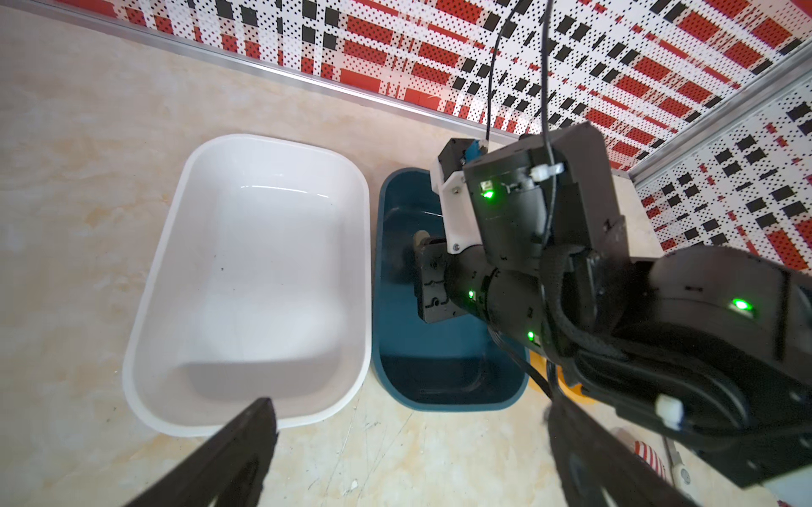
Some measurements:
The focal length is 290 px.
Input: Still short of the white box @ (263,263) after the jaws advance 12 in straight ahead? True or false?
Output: False.
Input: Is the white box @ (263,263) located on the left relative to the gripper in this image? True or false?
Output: True.
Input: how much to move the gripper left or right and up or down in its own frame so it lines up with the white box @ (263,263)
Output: 6.0 in left, 2.3 in down.
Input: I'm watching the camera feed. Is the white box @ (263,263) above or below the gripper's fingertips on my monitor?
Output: Above.
